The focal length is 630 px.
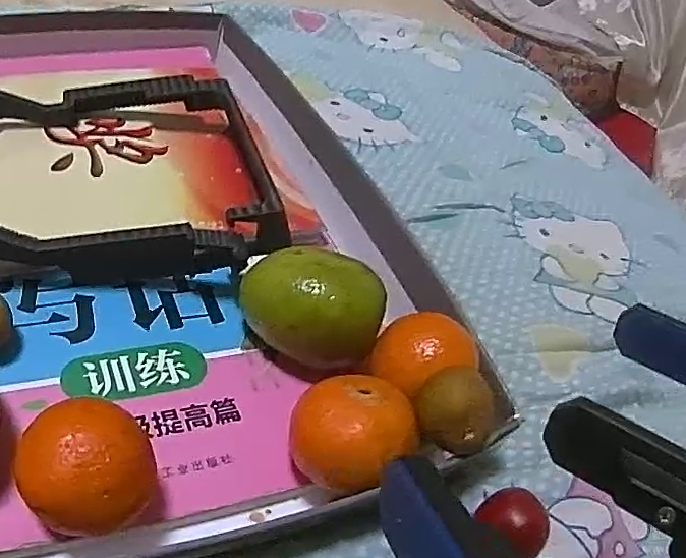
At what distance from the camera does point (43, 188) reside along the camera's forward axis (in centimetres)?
23.6

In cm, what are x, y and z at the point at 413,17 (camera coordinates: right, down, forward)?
(8.0, -24.9, 57.0)

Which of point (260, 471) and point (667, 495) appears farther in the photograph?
point (260, 471)

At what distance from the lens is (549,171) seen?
0.42 m

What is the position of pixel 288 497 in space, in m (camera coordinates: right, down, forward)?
(-0.015, 0.070, 0.192)

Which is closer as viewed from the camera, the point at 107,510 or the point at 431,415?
the point at 107,510

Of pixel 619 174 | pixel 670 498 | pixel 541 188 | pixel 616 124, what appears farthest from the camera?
pixel 616 124

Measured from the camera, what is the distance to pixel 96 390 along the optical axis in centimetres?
19.3

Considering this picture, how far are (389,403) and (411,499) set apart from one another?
8.3 centimetres

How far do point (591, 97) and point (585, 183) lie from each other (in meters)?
1.10

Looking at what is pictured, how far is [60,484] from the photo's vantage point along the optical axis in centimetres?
13.9

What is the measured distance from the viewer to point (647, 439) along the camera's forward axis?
0.14 meters

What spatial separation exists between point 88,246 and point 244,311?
0.201 ft

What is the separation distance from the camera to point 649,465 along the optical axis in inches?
5.22

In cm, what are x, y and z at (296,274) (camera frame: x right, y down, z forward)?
(-1.6, -0.2, 21.6)

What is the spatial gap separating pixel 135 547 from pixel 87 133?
0.20 meters

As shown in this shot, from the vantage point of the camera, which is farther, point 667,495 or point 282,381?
point 282,381

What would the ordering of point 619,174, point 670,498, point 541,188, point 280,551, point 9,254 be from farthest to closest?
1. point 619,174
2. point 541,188
3. point 9,254
4. point 280,551
5. point 670,498

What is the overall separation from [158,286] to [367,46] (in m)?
0.31

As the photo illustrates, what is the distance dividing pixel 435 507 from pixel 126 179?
0.682ft

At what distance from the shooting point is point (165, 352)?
21.4 centimetres

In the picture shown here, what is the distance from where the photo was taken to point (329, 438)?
7.13 inches

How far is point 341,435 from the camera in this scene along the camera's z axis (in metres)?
0.18
